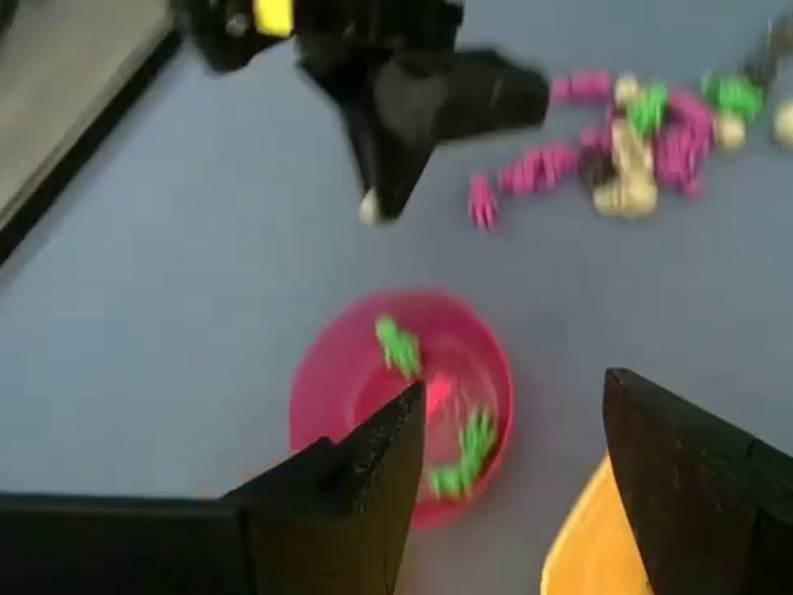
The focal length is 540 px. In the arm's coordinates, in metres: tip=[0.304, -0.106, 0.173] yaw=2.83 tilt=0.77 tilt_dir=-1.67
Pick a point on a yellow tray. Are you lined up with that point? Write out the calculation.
Yellow tray: pixel (592, 567)
Where the gripper would land if lowered vertically: (547, 474)
Gap right in the image ≈ 0.018 m
Gap up in the image ≈ -0.042 m
Image right, in the arm's axes = (cos(yaw), sin(yaw)) = (cos(2.83), sin(2.83)) = (-0.952, 0.307)
Image up, in the arm's axes = (-sin(yaw), cos(yaw)) = (-0.307, -0.952)
Move = gap right × image right + gap up × image up = 0.018 × (-0.952, 0.307) + (-0.042) × (-0.307, -0.952) = (-0.004, 0.046) m
New position = tip + move = (0.304, -0.106) + (-0.004, 0.046) = (0.300, -0.060) m
Length of the move = √((-0.004)² + 0.046²) = 0.046 m
Lined up (within 0.02 m)? 0.046 ≥ 0.02, so no
